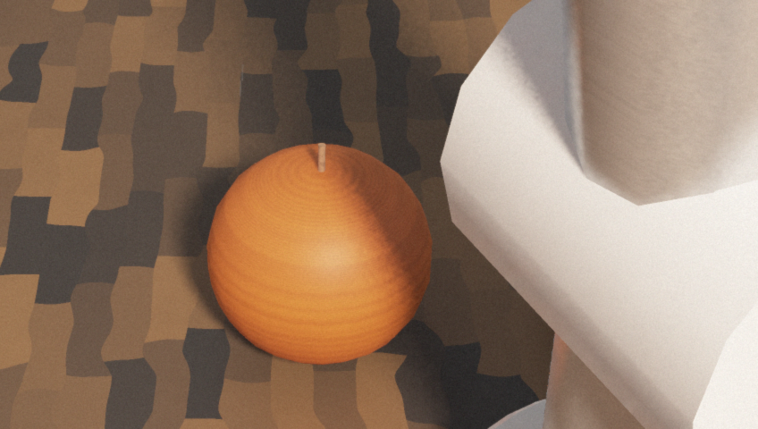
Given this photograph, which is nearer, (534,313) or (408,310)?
(408,310)

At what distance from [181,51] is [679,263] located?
425 millimetres

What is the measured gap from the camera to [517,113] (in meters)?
0.408

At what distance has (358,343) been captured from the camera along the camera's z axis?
0.561m

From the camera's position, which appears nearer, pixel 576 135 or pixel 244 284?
pixel 576 135

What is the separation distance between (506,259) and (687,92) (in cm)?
9.0

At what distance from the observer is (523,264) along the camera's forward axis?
0.414 meters

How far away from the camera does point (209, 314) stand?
0.609m

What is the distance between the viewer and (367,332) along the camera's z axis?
559 millimetres

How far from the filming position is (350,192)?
554 millimetres

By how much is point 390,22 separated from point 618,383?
409 millimetres

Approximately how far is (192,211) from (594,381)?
0.896ft

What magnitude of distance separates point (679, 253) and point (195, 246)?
0.308 meters

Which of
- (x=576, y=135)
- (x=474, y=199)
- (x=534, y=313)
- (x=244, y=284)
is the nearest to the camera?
(x=576, y=135)

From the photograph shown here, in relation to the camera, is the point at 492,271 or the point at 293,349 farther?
the point at 492,271

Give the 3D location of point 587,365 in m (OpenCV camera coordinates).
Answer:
(0.050, 0.036, 0.405)

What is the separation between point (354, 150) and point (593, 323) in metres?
0.205

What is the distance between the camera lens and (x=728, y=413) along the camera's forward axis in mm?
366

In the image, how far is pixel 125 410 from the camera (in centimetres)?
56.8

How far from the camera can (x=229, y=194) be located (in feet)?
1.869

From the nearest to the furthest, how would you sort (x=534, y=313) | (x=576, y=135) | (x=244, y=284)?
(x=576, y=135)
(x=244, y=284)
(x=534, y=313)

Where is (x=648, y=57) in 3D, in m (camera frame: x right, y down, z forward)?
(0.056, -0.032, 0.347)

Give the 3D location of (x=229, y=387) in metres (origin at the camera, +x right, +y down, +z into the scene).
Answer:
(-0.052, 0.060, 0.579)
